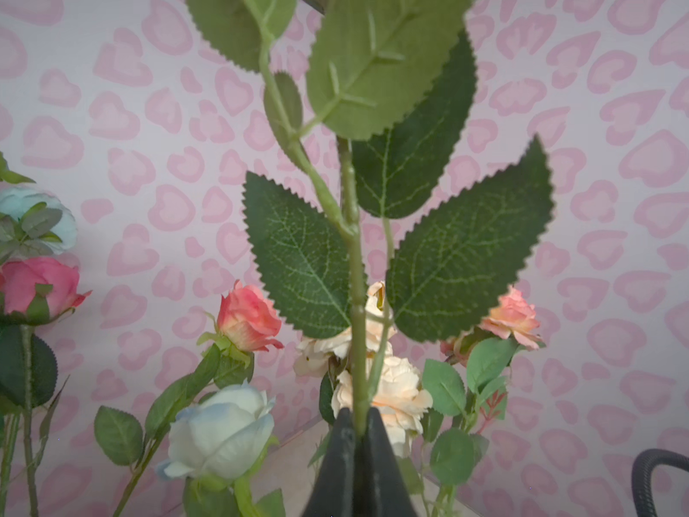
Of pixel (347, 458) and pixel (201, 115), nearest the camera position is pixel (347, 458).
Of the pair pixel (507, 493) and pixel (471, 406), the one farther out is pixel (507, 493).
From the viewpoint of this photo, pixel (185, 402) is 28.1 cm away.
In camera coordinates, pixel (134, 239) has a depth of 47.3 cm.
The distance between the lens and pixel (200, 51) is 50.6 cm.
From pixel (347, 458) to pixel (134, 239) it is 52.6 cm.
